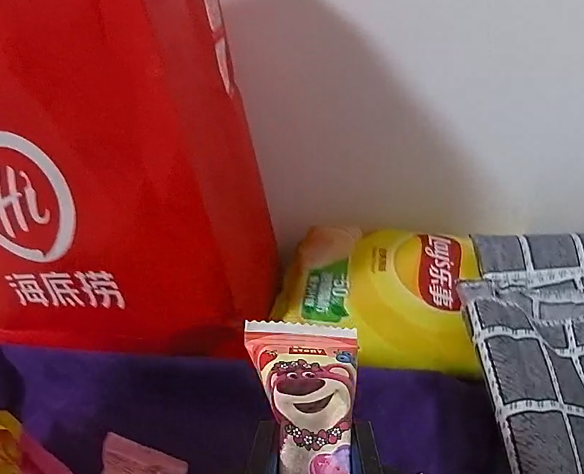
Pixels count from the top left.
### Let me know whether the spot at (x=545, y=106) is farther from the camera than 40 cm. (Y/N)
N.

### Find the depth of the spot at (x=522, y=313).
21.1 cm.

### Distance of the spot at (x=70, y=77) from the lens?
15.8 cm.

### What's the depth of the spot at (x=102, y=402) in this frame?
26.3 cm.

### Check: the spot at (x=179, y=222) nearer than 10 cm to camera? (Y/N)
N.

